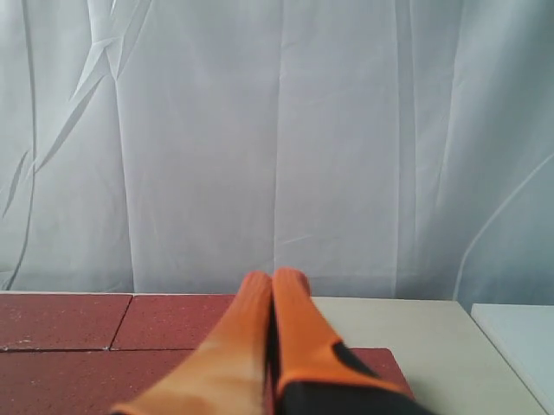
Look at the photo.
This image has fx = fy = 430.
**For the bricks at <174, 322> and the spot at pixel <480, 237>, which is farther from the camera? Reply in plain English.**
I'd go with the spot at pixel <480, 237>.

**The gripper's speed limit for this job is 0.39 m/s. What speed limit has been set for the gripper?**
The gripper's speed limit is 0.39 m/s.

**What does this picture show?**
It shows an orange and black gripper in front of reddish-brown slabs on a pale surface, with a creased light grey sheet behind.

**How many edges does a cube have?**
Twelve edges

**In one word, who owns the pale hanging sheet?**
Unknown

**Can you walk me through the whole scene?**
Reddish-brown rectangular slabs lie close together on a pale flat surface, with a white surface off to the right. Behind them hangs a wrinkled, light grey sheet that fills the background. Blurry orange and black gripper fingers reach in from the bottom of the view.

